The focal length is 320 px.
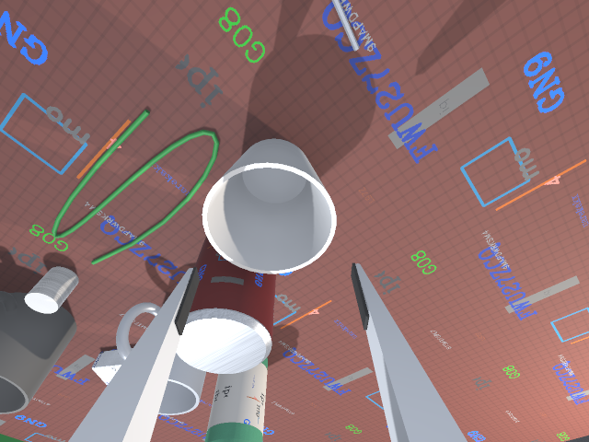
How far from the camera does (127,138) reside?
0.831 feet

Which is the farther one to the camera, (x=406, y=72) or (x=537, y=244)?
(x=537, y=244)

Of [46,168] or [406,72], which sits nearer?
[406,72]

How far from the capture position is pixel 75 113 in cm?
24.2

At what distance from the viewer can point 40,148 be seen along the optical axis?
258mm

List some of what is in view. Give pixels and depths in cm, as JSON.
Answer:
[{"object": "bottle", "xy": [238, 406], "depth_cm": 34.6}, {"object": "cup", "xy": [270, 210], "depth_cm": 27.6}, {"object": "can", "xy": [228, 317], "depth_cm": 21.0}, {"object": "cylinder", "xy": [51, 290], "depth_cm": 30.6}]

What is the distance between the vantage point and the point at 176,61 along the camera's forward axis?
8.76 inches

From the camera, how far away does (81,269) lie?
33.1 centimetres

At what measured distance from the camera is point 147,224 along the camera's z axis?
0.983 ft

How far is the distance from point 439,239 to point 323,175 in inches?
5.43

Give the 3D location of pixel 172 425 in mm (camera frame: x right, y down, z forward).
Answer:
(-203, 341, 526)

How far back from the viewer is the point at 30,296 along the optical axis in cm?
30.1

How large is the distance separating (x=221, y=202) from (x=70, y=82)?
141 mm

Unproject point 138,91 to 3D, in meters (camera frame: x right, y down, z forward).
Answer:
(-0.115, -0.096, 0.234)

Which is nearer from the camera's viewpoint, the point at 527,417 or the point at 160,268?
the point at 160,268

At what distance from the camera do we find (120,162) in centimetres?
26.5

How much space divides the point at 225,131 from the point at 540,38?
0.233 metres

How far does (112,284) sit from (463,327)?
1.353 feet
